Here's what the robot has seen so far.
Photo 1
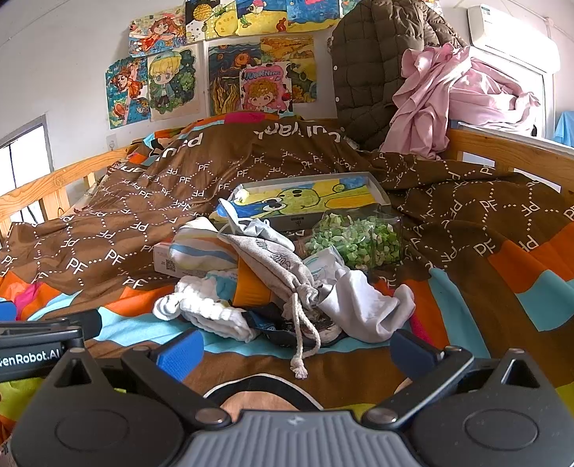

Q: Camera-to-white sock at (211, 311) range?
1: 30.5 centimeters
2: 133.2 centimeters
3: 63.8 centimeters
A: 1
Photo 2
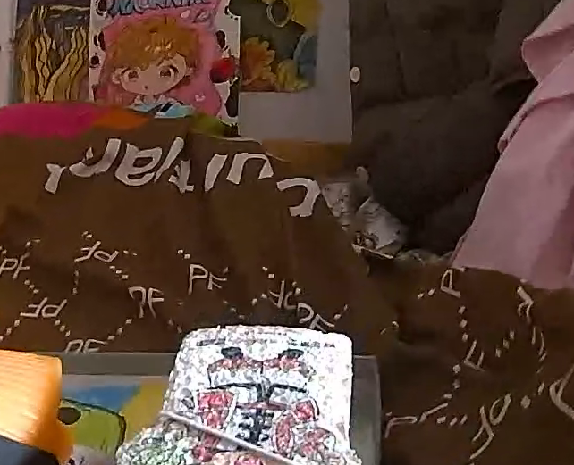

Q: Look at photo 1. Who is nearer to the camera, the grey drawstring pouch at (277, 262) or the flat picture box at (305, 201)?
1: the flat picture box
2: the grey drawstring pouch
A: 2
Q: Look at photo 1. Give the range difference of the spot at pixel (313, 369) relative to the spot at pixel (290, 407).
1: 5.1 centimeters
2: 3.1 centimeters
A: 1
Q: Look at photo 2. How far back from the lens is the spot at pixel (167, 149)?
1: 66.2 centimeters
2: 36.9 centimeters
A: 1
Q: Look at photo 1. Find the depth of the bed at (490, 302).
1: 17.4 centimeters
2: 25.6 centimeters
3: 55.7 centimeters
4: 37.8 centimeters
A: 2
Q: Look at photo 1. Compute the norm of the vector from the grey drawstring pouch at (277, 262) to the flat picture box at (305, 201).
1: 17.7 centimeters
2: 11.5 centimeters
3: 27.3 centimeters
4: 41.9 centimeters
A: 4
